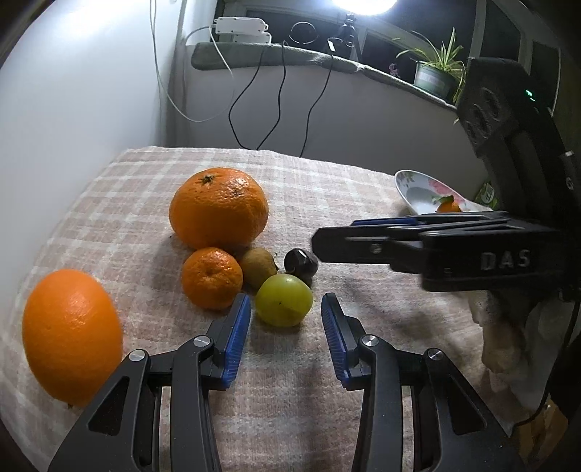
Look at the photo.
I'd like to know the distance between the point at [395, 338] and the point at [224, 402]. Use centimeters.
12 cm
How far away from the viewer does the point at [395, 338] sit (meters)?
0.13 m
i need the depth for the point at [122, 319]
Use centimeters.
11 cm
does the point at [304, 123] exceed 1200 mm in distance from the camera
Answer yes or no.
no
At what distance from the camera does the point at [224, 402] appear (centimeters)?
9 cm
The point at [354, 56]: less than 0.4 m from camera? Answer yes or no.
no
